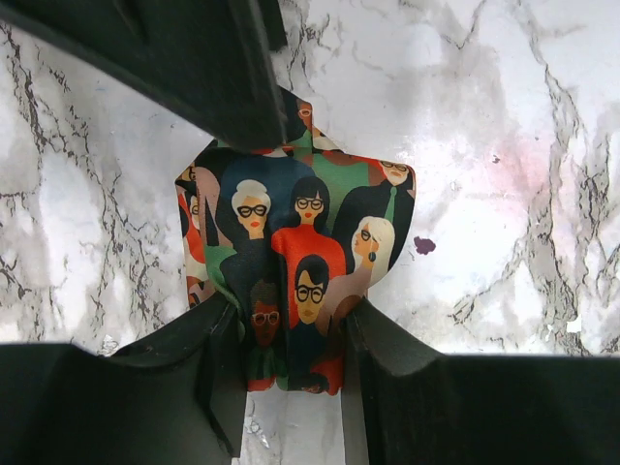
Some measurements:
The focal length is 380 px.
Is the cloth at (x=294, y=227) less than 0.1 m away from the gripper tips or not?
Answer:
yes
